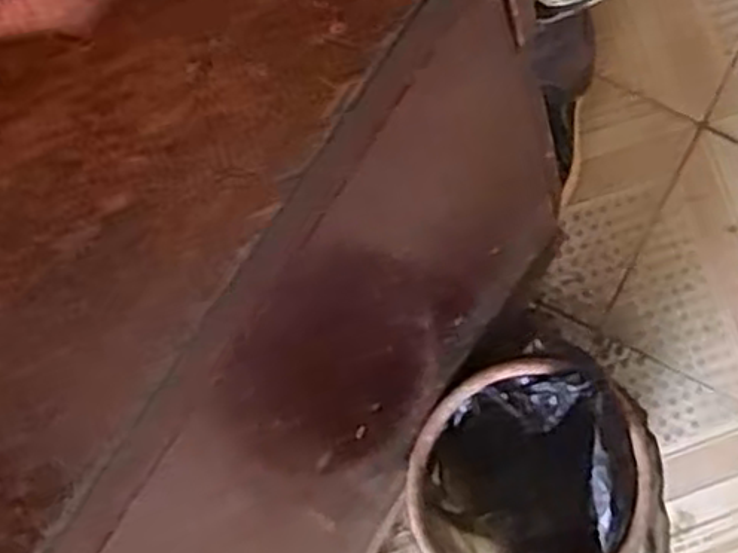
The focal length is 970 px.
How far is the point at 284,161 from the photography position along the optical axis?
406 mm

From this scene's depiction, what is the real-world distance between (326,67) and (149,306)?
0.115m

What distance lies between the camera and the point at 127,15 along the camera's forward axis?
0.439 m

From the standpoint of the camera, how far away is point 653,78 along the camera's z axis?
113.2cm

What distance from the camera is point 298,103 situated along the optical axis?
16.15 inches

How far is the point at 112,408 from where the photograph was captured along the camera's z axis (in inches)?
15.79

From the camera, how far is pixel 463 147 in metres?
0.758

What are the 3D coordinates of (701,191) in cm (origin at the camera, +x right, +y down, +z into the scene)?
(39.8, -10.1, 111.5)

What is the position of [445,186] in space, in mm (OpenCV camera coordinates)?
(65, -74, 796)

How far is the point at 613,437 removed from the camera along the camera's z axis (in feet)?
2.902

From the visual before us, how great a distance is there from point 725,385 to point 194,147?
0.826m

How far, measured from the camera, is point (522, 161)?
31.35 inches

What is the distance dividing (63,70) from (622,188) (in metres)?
0.819

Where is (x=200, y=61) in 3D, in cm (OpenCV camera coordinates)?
(-6.6, -9.0, 42.8)

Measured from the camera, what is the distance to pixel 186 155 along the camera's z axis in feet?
1.371
